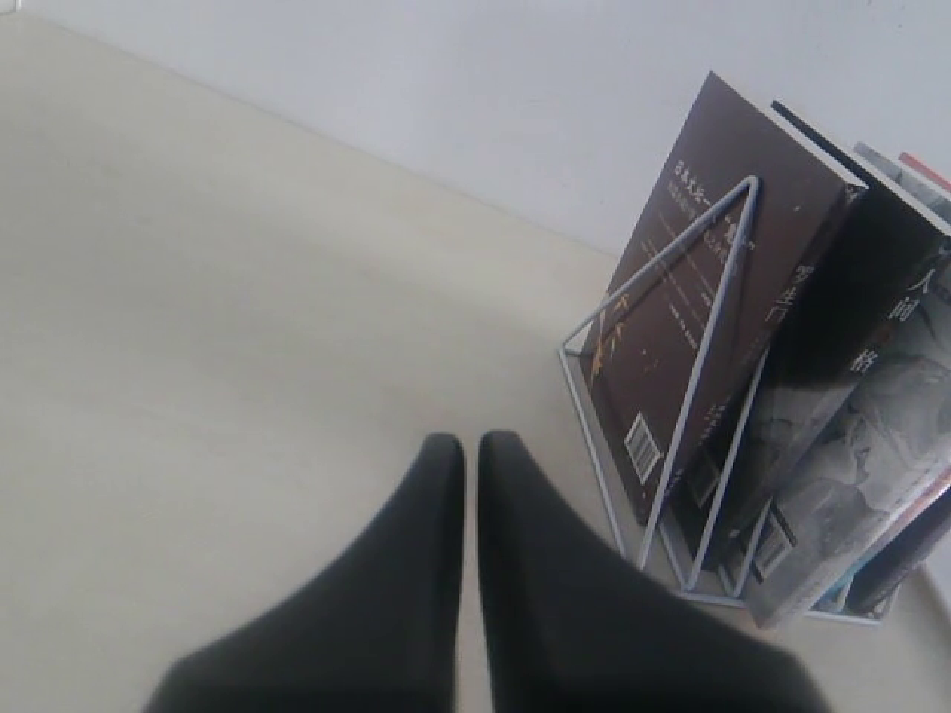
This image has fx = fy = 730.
What is the distance that the fingertips are from the rack near (705, 352) (millimeters)? A rough figure will do. Write numbers in words. -> two hundred seventy-six millimetres
What is the distance that the fingertips are from the dark brown book near (713, 284) (millimeters)? A rough figure will do. Write numbers in words. -> two hundred ninety millimetres
